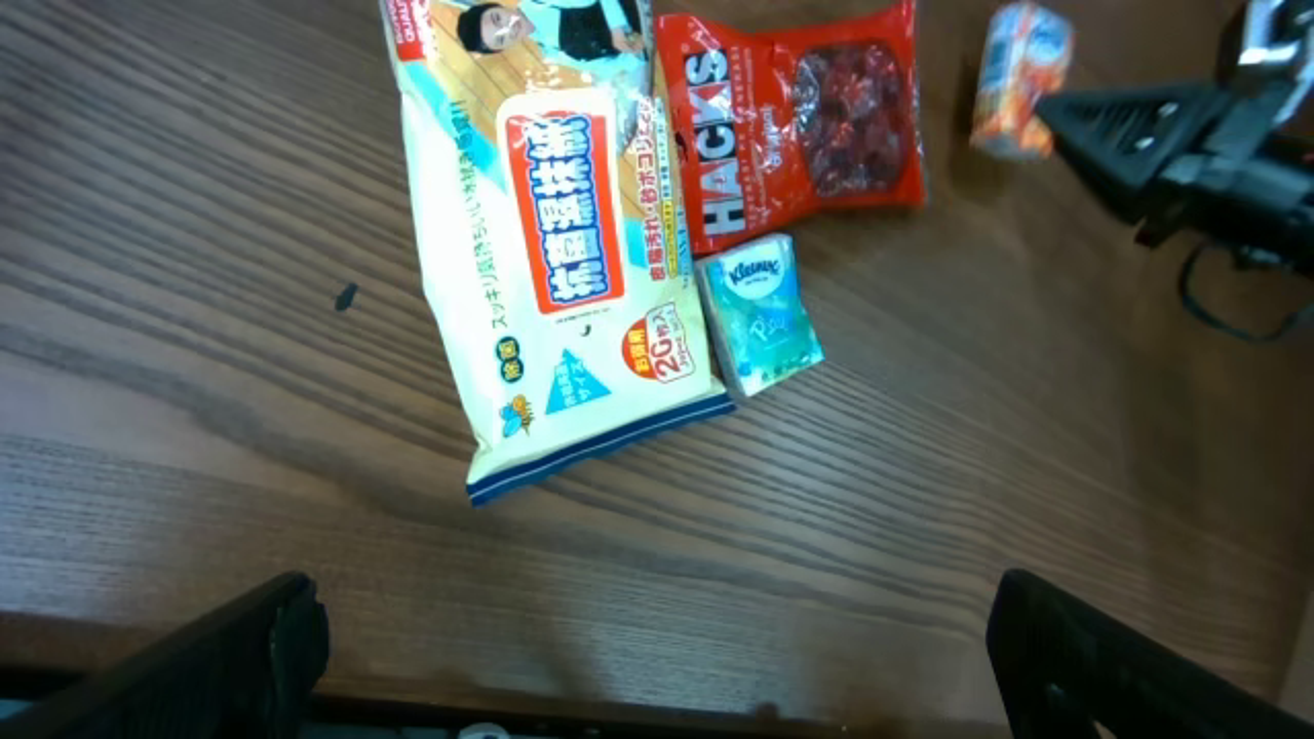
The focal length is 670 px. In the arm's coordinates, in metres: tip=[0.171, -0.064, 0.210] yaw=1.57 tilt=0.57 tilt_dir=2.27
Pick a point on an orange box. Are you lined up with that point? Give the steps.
Orange box: at (1029, 44)
Going straight down, the gripper lands at: (432, 398)
Error right in the picture ≈ 0.327 m
Error up in the picture ≈ 0.196 m
Picture right, in the arm's axes = (cos(yaw), sin(yaw)) = (cos(1.57), sin(1.57)) = (0.001, 1.000)
Picture up, in the arm's axes = (-sin(yaw), cos(yaw)) = (-1.000, 0.001)
Move = error right · picture right + error up · picture up = 0.327 · (0.001, 1.000) + 0.196 · (-1.000, 0.001) = (-0.196, 0.327) m
New position = tip + move = (0.171, -0.064) + (-0.196, 0.327) = (-0.025, 0.263) m
Distance to move = √((-0.196)² + 0.327²) = 0.381 m
Lined up (within 0.02 m)? 0.381 ≥ 0.02, so no
